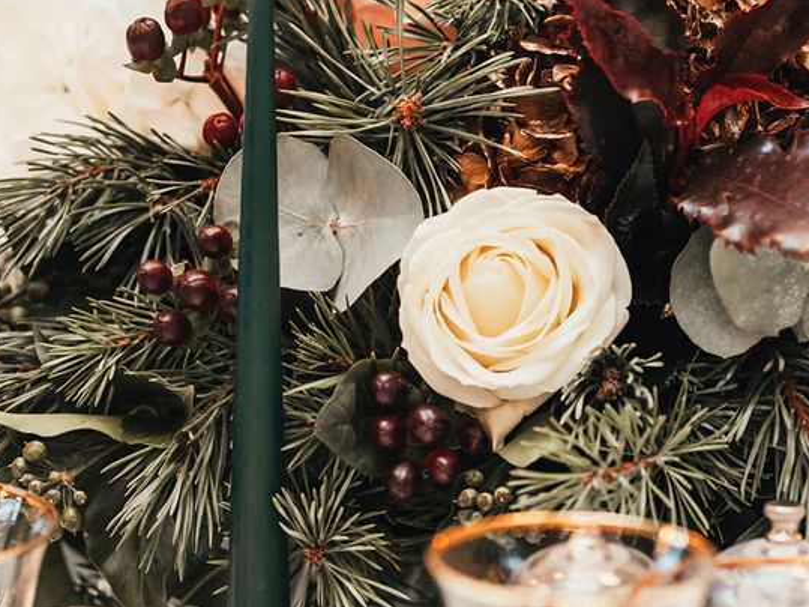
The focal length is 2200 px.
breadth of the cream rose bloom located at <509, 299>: 7.1 centimeters
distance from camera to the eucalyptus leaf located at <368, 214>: 75.4 centimeters
